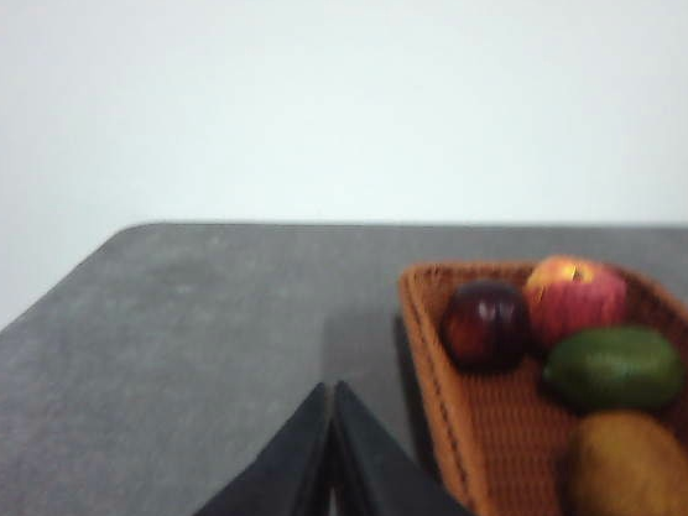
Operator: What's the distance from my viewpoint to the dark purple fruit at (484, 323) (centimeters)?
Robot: 38.3 cm
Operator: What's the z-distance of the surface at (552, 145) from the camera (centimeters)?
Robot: 72.8 cm
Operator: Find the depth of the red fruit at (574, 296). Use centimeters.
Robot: 38.9 cm
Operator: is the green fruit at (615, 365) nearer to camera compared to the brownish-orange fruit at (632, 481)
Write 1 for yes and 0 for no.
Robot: 0
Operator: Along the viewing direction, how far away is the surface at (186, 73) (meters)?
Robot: 0.676 m
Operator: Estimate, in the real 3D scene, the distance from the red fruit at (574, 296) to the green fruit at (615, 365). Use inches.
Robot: 2.4 in
